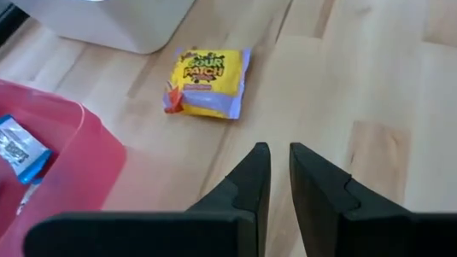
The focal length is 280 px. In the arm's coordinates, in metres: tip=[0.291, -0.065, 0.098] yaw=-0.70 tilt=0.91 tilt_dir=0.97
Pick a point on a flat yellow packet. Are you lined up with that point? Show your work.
Flat yellow packet: at (207, 82)
Where the gripper would land if lowered vertically: (288, 209)
Offset right in the picture ~ -0.065 m
Offset up in the picture ~ 0.107 m
Picture right, in the arm's axes = (cos(yaw), sin(yaw)) = (cos(-0.70), sin(-0.70)) = (0.765, -0.644)
Picture up, in the arm's axes = (-sin(yaw), cos(yaw)) = (0.644, 0.765)
Move = offset right * picture right + offset up * picture up = -0.065 * (0.765, -0.644) + 0.107 * (0.644, 0.765) = (0.019, 0.124) m
Goal = tip + move = (0.291, -0.065) + (0.019, 0.124) = (0.310, 0.059) m
Length of the move = sqrt(0.019**2 + 0.124**2) = 0.125 m
Lined up (within 0.02 m)? 0.125 >= 0.02, so no
